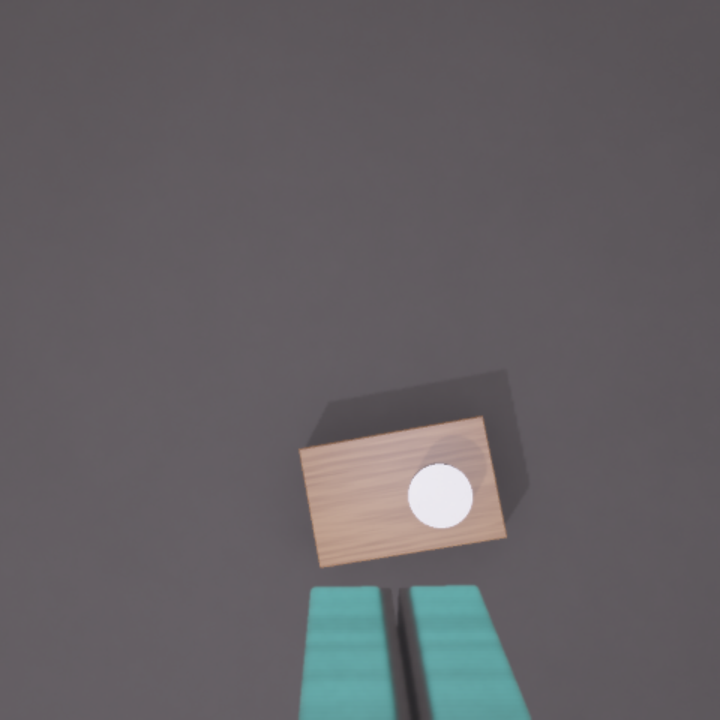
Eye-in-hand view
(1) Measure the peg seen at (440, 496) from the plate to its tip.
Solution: 1.2 cm
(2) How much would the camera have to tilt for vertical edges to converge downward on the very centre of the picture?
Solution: 5 deg
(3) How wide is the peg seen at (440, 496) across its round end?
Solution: 2.5 cm
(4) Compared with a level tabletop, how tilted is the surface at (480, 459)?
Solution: 0 deg
